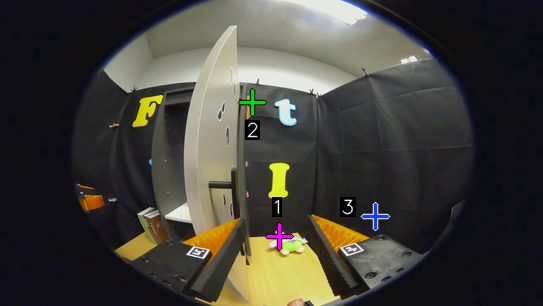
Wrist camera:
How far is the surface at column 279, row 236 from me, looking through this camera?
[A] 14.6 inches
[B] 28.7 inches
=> [B]
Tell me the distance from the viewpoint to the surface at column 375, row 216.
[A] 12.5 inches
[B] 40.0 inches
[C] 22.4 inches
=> [C]
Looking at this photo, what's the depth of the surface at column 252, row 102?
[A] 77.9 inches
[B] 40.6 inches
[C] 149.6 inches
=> [B]
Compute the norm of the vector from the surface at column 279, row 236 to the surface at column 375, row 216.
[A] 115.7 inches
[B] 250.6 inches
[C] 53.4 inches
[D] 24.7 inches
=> [D]
